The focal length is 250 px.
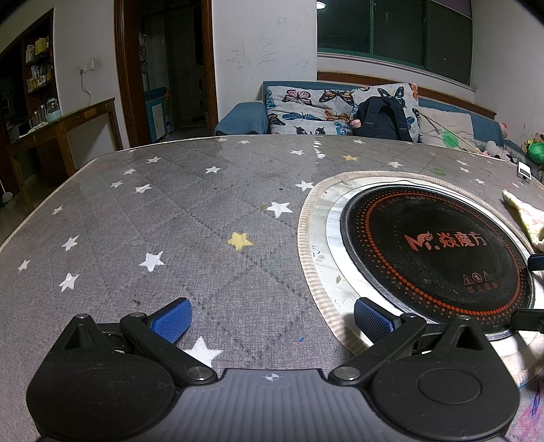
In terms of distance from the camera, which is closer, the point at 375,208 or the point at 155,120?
the point at 375,208

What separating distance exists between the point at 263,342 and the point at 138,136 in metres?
2.250

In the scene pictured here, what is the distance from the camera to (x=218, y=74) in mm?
1497

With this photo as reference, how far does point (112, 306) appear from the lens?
139 millimetres

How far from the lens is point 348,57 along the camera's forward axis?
1696 millimetres

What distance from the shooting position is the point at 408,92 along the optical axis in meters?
1.338

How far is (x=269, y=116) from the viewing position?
4.740 feet

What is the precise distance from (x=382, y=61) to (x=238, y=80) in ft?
4.263

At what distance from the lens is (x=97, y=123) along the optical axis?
5.254 ft

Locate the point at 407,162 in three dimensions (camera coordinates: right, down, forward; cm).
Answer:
(21.0, -12.2, 34.3)

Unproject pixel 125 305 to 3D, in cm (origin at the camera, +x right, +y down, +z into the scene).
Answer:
(-9.6, 4.3, 14.0)

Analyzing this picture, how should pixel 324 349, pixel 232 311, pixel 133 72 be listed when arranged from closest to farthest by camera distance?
1. pixel 324 349
2. pixel 232 311
3. pixel 133 72

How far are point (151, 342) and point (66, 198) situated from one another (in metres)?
0.343

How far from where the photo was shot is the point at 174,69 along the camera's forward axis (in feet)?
9.250

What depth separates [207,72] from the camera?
1.472m

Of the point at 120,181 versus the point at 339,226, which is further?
the point at 120,181

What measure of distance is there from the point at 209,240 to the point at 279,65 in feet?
5.756

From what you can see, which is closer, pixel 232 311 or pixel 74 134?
pixel 232 311

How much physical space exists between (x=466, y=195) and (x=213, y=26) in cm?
184.5

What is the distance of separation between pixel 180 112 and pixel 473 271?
3.781 meters

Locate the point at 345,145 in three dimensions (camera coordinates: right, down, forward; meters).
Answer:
(0.121, -0.159, 0.393)

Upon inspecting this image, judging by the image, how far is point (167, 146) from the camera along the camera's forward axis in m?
0.411

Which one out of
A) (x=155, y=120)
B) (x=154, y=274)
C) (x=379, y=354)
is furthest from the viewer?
(x=155, y=120)
